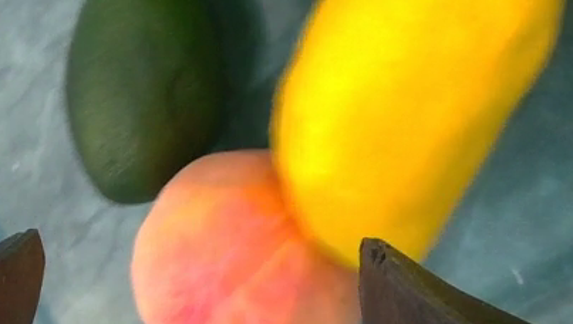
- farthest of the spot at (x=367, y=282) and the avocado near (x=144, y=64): the avocado near (x=144, y=64)
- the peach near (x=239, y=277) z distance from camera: 179 millimeters
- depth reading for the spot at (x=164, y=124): 207 millimeters
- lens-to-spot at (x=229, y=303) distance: 179 millimeters
